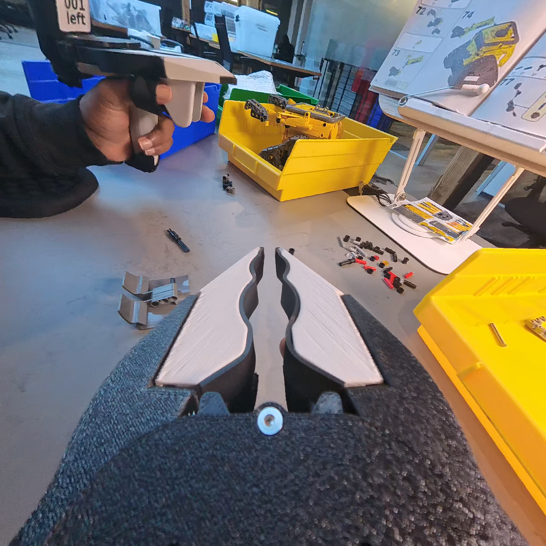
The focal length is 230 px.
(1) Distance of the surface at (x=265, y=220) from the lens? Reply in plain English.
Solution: The surface at (x=265, y=220) sits about 34.7 centimetres away.
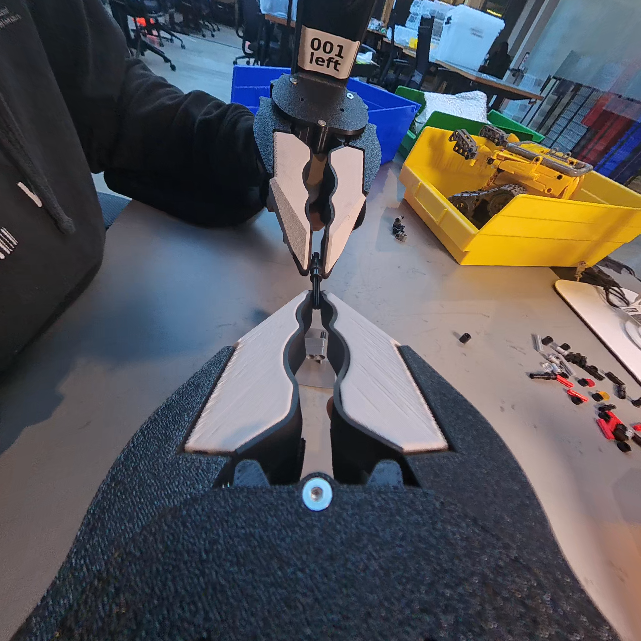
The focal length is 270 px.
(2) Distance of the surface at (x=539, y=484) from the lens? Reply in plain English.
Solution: The surface at (x=539, y=484) sits about 18.8 centimetres away.
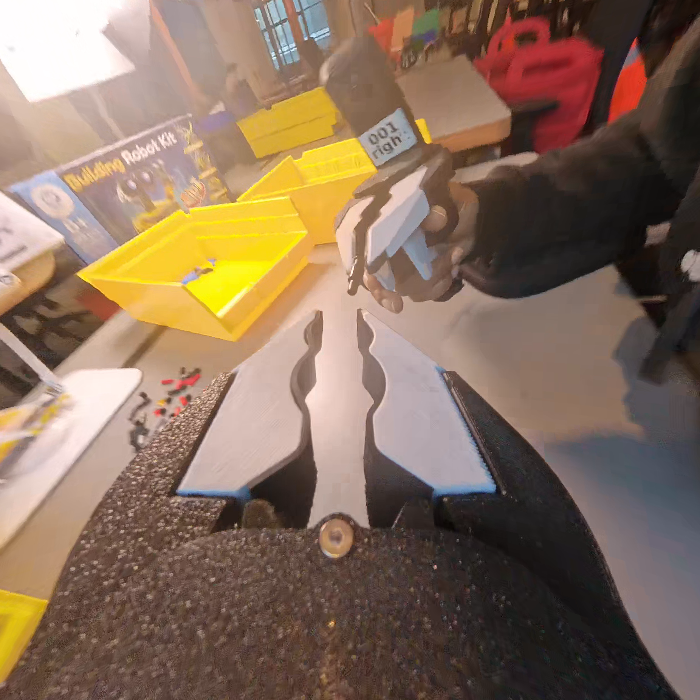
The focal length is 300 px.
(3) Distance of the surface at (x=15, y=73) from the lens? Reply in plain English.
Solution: The surface at (x=15, y=73) sits about 44.7 centimetres away.
